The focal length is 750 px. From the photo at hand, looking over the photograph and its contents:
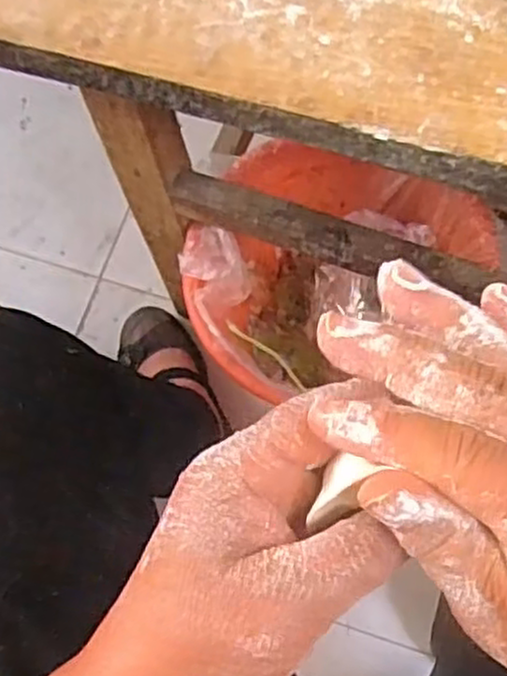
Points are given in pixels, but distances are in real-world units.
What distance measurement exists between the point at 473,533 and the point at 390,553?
1.07 inches

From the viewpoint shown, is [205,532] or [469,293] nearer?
[205,532]

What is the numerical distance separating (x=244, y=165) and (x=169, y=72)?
0.288m

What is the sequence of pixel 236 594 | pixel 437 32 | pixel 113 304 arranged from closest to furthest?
pixel 236 594 < pixel 437 32 < pixel 113 304

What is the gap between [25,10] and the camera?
1.458ft

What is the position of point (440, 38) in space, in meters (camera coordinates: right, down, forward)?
(0.098, -0.150, 0.411)

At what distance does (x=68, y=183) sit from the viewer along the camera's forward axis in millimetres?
966

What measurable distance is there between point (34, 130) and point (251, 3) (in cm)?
62.0

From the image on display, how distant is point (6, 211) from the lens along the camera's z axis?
3.171ft

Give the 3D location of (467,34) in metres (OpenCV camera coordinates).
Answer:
(0.112, -0.152, 0.410)

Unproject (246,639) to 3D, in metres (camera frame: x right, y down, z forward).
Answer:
(-0.002, 0.087, 0.207)

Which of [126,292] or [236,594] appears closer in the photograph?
[236,594]

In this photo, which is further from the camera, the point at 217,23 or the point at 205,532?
the point at 217,23

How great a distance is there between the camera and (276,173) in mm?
724

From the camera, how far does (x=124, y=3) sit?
0.438 meters

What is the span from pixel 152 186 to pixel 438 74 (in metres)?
0.292

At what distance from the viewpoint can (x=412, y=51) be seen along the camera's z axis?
411 millimetres

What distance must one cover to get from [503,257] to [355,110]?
31.1 centimetres

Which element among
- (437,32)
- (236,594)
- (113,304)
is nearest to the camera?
(236,594)

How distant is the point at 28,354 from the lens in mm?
443

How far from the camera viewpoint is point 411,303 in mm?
239

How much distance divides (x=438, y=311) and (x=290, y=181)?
514mm

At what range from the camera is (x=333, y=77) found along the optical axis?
0.412 m
